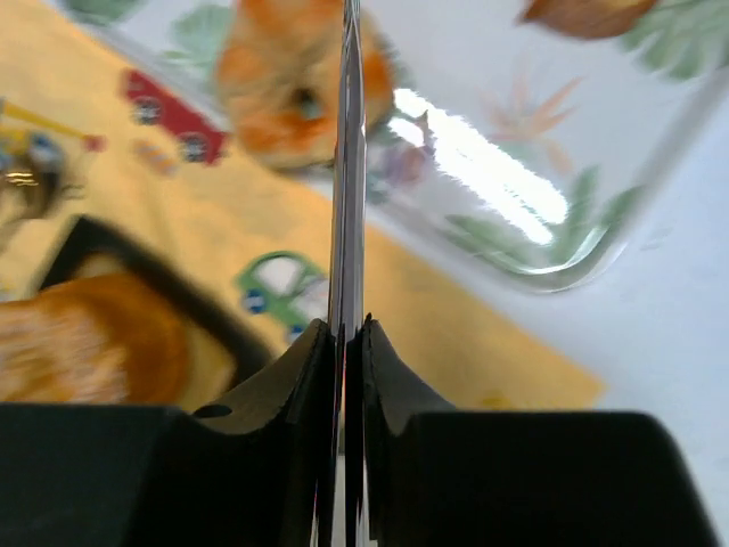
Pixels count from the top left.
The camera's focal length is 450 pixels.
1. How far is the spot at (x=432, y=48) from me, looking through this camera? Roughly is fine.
11 in or so.
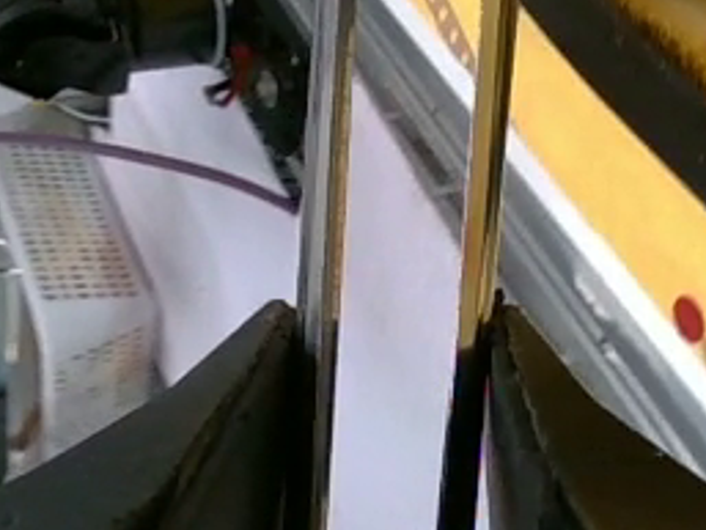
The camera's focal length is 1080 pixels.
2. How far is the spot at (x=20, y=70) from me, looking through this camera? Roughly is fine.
22 in or so.
